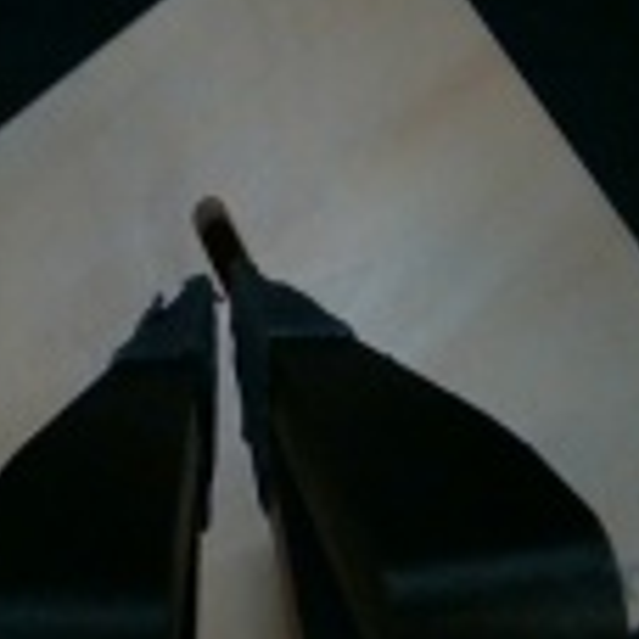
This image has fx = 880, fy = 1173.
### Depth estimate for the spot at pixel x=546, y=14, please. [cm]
about 32.2 centimeters

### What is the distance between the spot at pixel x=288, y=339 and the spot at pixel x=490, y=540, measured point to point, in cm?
about 4.5 centimeters

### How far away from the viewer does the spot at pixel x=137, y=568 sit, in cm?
about 7.4 centimeters

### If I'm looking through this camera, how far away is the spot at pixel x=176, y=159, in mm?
about 203 millimeters

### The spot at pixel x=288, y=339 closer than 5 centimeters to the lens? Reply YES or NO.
NO

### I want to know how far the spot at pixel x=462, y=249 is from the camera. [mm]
about 190 millimeters

